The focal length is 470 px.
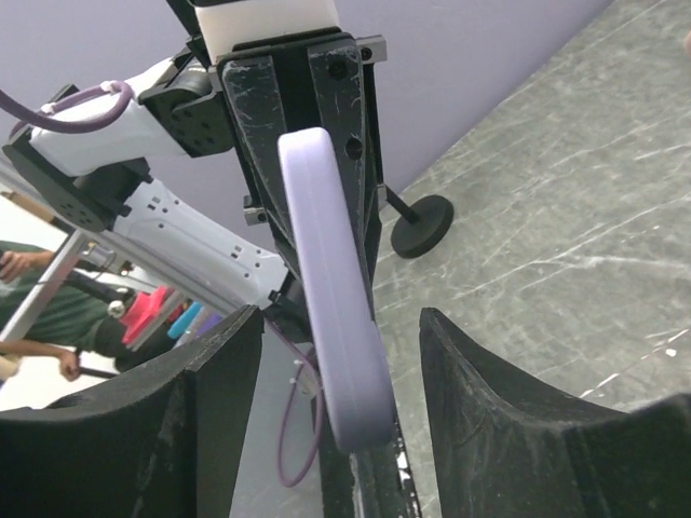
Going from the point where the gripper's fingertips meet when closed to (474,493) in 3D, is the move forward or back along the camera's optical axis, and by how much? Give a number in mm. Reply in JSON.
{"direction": "back", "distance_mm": 71}

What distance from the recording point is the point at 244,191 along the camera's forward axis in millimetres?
833

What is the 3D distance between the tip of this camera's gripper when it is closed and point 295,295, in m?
0.425

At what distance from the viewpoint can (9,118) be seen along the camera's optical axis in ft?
2.388

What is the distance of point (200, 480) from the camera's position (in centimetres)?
9.3

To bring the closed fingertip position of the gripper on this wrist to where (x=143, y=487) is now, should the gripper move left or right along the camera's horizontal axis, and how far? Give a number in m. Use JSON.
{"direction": "left", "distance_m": 0.028}

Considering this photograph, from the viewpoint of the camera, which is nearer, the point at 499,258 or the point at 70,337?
the point at 499,258

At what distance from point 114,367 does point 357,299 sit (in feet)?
6.785

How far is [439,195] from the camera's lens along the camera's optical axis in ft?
2.369

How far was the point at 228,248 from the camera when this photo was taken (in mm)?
546

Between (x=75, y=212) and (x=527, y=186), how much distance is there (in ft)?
1.716

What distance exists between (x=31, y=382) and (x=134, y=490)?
304.6 cm

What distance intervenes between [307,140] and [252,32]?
124 millimetres

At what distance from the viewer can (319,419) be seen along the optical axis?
601mm

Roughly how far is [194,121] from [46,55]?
0.539 metres

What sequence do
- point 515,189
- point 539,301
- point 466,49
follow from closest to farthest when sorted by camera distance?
point 539,301 < point 515,189 < point 466,49

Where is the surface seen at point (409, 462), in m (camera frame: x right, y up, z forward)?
(0.065, -0.206, 0.472)

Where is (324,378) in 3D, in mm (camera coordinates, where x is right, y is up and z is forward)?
(-4, -23, 92)

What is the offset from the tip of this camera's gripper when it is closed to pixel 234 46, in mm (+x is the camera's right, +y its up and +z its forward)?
(-46, 111, 55)

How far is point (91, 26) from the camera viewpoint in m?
0.676

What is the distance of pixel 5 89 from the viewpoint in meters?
0.706

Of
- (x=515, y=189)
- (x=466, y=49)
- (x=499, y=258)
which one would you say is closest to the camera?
(x=499, y=258)

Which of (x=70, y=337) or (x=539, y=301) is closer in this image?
(x=539, y=301)

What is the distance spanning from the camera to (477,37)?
0.734 meters

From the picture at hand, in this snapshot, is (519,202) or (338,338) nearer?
(338,338)

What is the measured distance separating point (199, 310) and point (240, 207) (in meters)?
0.365

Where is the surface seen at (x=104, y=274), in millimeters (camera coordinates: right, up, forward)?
(-737, -48, 1445)
